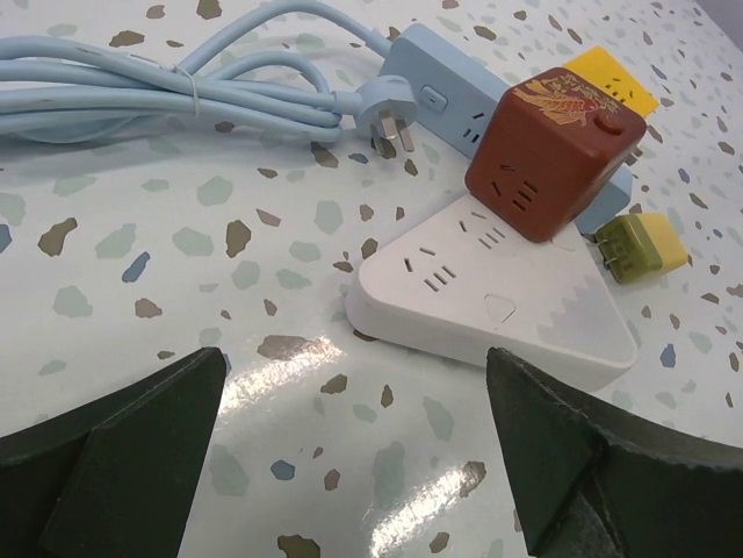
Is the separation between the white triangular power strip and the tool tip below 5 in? yes
